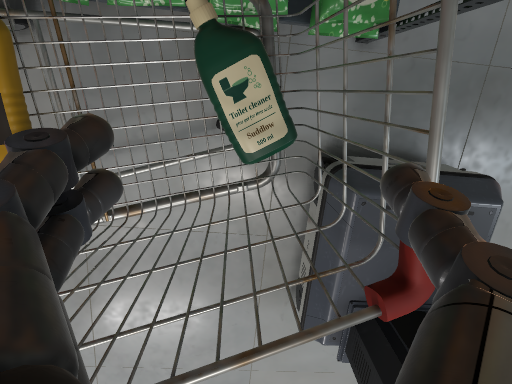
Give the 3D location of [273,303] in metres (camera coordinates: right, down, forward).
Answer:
(0.065, 0.412, 1.166)

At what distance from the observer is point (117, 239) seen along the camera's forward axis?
3.442 feet

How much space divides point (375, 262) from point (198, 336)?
0.741 metres

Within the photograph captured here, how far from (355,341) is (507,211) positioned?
74.0 cm

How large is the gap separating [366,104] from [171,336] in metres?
1.064

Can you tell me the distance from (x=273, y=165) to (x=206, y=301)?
32.40 inches

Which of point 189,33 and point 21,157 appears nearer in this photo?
point 21,157

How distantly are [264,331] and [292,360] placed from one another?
0.616 feet

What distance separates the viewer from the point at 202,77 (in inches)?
15.24

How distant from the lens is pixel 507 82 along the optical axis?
3.126ft

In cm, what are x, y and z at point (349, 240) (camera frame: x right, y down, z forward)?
(23.8, 12.3, 80.4)

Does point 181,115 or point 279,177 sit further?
point 279,177

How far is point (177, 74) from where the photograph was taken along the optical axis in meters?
0.895

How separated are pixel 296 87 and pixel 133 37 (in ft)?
1.543

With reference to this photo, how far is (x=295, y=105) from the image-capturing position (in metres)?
0.941

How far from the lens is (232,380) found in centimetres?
127.7

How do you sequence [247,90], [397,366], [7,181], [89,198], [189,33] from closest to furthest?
[7,181]
[89,198]
[247,90]
[397,366]
[189,33]

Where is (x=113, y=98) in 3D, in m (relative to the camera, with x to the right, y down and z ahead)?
(-0.409, -0.268, 0.907)

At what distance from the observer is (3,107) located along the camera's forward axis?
1.266 ft

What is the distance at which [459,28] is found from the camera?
35.30 inches

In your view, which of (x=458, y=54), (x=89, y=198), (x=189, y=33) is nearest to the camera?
(x=89, y=198)

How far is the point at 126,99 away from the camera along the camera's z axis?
90.9 centimetres

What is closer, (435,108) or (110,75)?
(435,108)
